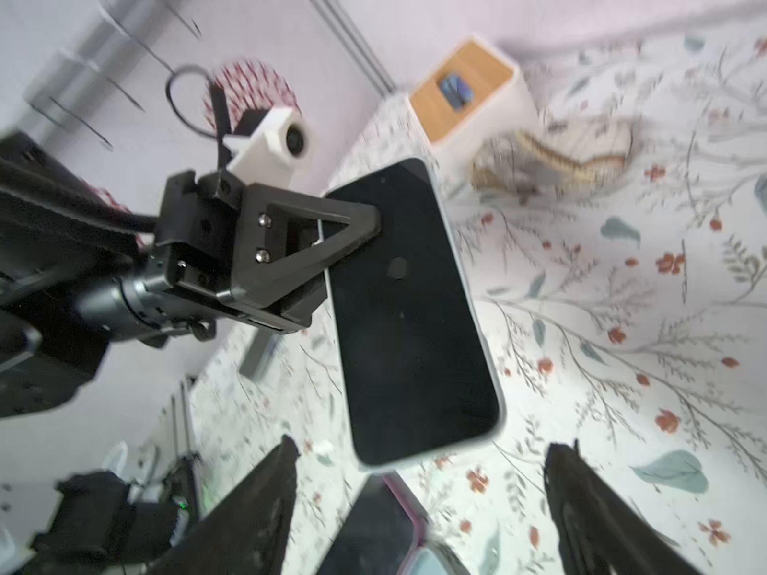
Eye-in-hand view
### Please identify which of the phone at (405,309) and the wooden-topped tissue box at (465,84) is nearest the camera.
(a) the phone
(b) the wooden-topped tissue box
a

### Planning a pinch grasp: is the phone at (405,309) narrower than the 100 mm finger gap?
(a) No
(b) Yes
b

